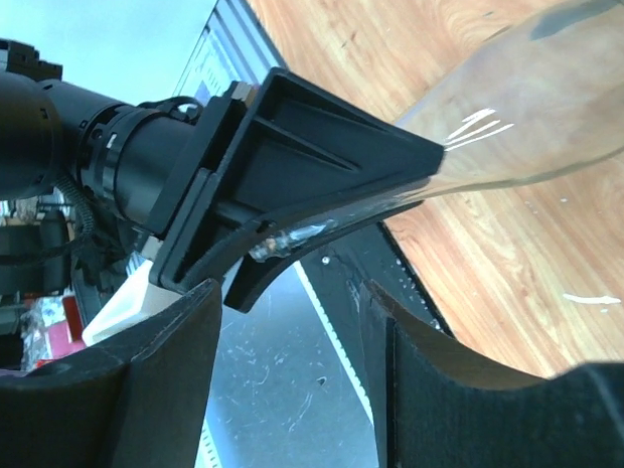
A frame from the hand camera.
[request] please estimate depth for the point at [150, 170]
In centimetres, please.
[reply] About 19.5 cm.
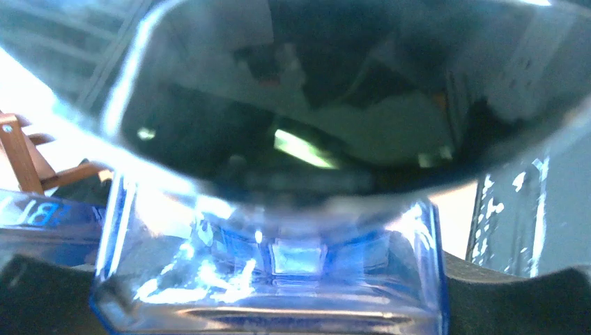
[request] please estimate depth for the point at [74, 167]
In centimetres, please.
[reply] About 42.9 cm.
